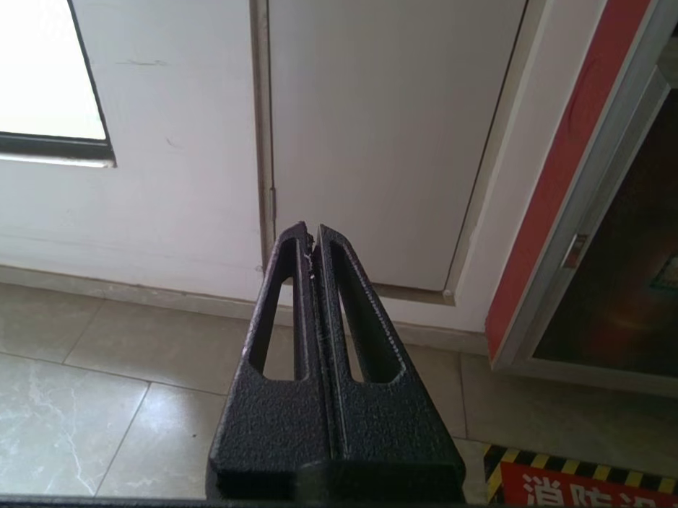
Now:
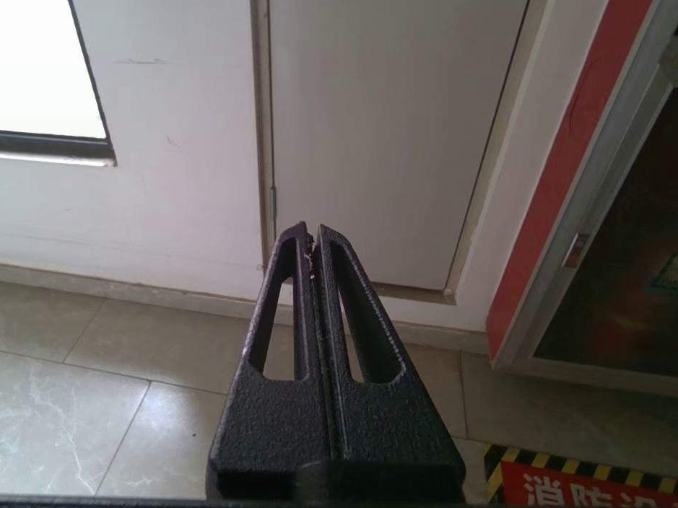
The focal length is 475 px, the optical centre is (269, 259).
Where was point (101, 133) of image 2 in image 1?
[100, 135]
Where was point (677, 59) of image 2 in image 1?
[675, 60]
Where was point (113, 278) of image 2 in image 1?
[112, 279]
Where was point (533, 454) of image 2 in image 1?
[532, 454]
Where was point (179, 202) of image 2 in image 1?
[178, 203]
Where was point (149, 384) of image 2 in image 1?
[148, 385]
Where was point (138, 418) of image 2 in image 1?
[137, 419]
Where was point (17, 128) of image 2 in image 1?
[17, 129]
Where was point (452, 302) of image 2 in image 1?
[451, 303]
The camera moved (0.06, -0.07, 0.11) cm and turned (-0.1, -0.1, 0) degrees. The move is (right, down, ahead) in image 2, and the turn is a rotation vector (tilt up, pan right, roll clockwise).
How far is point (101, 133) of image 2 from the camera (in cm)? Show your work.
In image 1: (100, 135)
Lens distortion: small
Corrected for the turn = (100, 135) rotated by (0.1, 0.1, 0) degrees = (101, 134)
Shift in y = 134 - 133 = 1 px, too small to triangulate
Estimated depth ~ 132.8 cm
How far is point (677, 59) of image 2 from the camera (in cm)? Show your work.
In image 1: (675, 60)
Lens distortion: small
Corrected for the turn = (675, 60) rotated by (0.1, 0.1, 0) degrees = (677, 59)
Shift in x = 677 - 677 = 0 px, too small to triangulate
Estimated depth ~ 70.2 cm
